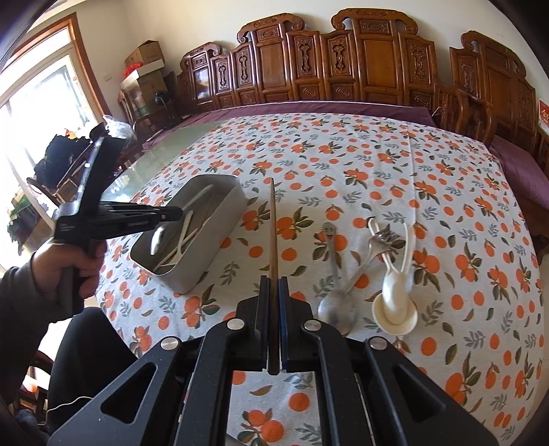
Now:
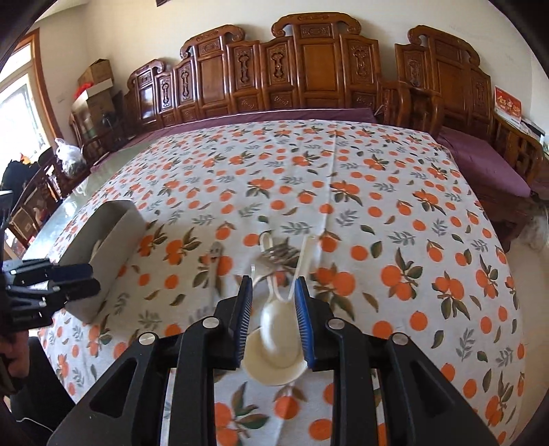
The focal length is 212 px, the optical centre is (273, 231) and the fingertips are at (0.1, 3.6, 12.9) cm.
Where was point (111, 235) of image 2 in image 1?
[219, 208]
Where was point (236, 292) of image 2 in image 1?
[355, 265]
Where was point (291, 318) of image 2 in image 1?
[403, 286]
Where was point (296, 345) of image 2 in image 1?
[406, 308]
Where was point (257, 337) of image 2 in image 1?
[380, 300]
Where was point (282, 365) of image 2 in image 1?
[396, 323]
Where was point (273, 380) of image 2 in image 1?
[394, 332]
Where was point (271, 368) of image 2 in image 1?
[389, 324]
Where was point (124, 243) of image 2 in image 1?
[228, 217]
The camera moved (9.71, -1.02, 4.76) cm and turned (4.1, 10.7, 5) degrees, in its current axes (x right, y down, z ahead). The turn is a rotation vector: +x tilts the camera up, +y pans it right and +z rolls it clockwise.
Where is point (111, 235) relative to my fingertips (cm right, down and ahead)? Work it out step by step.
Match in image 1: (219, 208)
Lens distortion: too large to triangulate
Depth ≈ 23.8 cm
Right of the camera ≈ -23.3 cm
Down from the camera ≈ 0.6 cm
From the fingertips = (right, down, depth) − fingertips = (-23.3, 0.6, 23.8) − (0.1, 3.6, 12.9) = (-23.4, -3.0, 10.9) cm
Would closing now pinch that exact spot? no
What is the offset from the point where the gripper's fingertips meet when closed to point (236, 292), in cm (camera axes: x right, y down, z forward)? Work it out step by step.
Match in image 1: (355, 265)
Lens distortion: too large to triangulate
Depth ≈ 21.6 cm
Right of the camera ≈ -3.9 cm
Down from the camera ≈ 6.4 cm
From the fingertips = (right, down, depth) − fingertips = (-3.9, 6.4, 21.6) − (0.1, 3.6, 12.9) = (-4.0, 2.8, 8.7) cm
Would closing now pinch that exact spot? no
